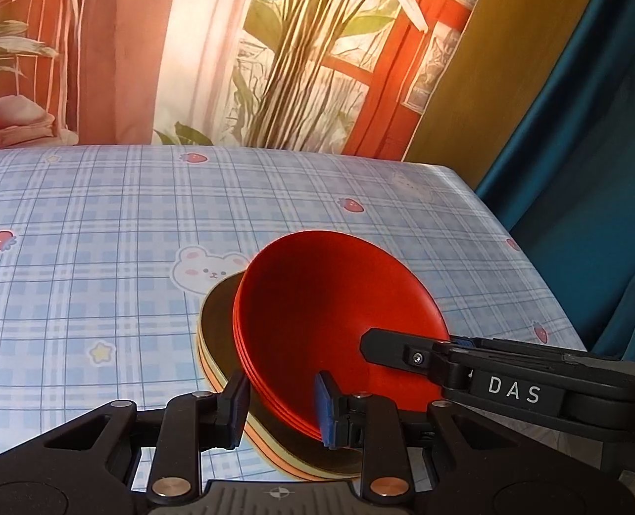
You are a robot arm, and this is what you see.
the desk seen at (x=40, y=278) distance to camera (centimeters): 22
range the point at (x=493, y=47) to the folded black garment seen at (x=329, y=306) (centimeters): can't see any folded black garment
